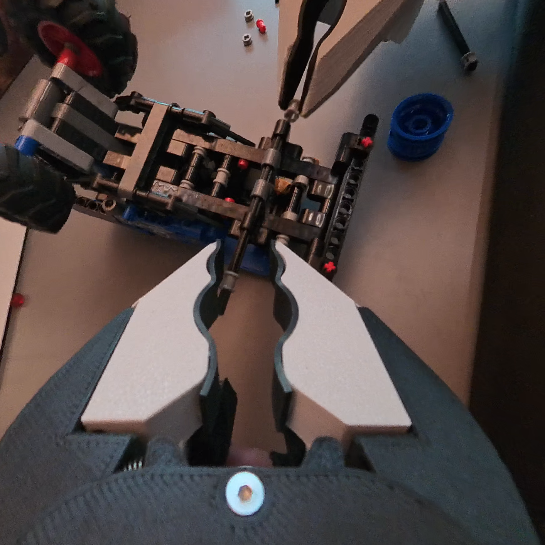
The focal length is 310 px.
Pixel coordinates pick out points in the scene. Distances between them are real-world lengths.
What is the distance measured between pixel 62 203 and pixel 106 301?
98mm

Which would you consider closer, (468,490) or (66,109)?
(468,490)

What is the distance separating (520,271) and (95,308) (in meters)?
0.25

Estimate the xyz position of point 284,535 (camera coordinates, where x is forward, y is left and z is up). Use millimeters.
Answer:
(44, -1, -38)

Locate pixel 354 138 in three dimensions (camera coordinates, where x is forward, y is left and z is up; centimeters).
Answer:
(16.0, -3.9, 6.6)

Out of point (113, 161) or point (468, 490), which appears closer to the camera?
point (468, 490)

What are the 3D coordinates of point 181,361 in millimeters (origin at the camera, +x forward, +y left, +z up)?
(74, 23, -22)

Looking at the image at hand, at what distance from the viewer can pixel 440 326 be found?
0.17 meters

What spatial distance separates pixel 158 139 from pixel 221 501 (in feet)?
0.52

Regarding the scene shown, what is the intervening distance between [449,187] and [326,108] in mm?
98

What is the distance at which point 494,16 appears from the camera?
21.6cm

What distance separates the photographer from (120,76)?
158mm

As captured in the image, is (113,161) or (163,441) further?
(113,161)

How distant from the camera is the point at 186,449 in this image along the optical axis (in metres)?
0.17

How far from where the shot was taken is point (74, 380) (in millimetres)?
67

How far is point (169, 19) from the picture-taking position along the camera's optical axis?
28.9 cm

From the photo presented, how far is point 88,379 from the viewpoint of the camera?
6.8 centimetres

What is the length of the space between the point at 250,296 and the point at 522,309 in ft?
0.44

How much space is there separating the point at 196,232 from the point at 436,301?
0.443ft

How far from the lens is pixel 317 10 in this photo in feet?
0.46

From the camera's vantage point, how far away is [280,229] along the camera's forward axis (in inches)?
6.00
